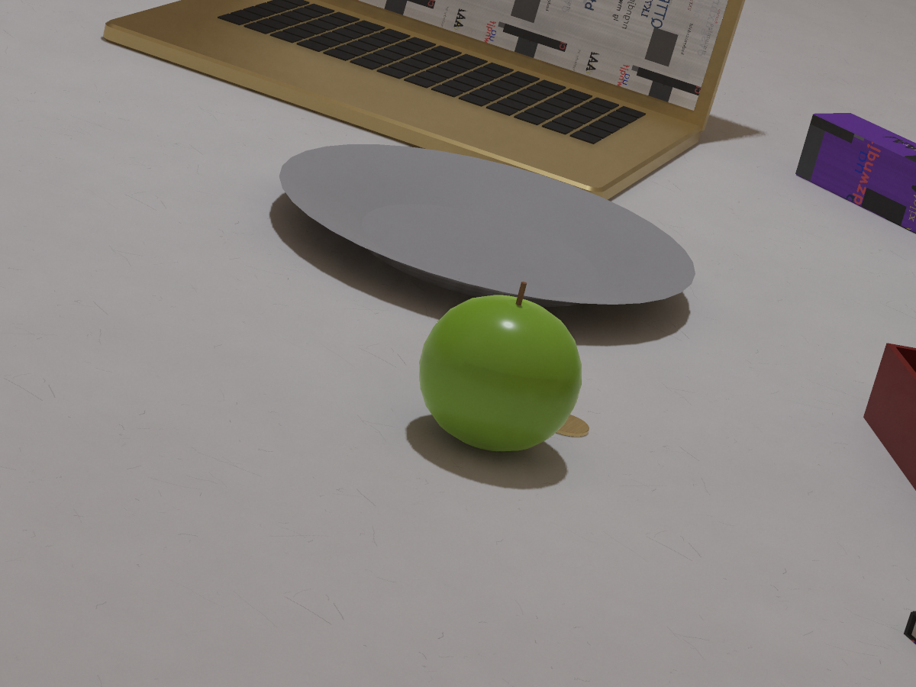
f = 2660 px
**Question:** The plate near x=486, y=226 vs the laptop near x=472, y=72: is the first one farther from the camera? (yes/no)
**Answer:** No.

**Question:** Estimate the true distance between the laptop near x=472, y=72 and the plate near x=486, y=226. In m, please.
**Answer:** 0.30

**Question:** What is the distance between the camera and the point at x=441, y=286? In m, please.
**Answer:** 1.35

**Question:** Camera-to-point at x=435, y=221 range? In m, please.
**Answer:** 1.44

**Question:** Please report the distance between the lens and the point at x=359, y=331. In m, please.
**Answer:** 1.26

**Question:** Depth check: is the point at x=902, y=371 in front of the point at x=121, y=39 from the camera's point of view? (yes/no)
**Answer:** Yes.

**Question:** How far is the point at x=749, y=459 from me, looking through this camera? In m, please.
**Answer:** 1.23

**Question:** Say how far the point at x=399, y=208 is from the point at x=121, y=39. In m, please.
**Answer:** 0.28

